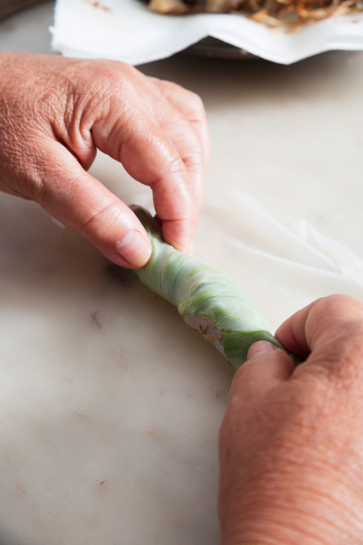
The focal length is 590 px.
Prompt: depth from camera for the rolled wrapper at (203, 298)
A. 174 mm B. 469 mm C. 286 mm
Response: C

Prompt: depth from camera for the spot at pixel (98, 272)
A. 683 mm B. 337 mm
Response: B

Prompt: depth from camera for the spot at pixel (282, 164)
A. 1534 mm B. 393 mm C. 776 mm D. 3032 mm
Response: B

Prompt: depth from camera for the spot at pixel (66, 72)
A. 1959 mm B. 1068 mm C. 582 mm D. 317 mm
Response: D

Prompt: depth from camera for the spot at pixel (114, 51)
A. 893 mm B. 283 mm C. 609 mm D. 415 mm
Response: D

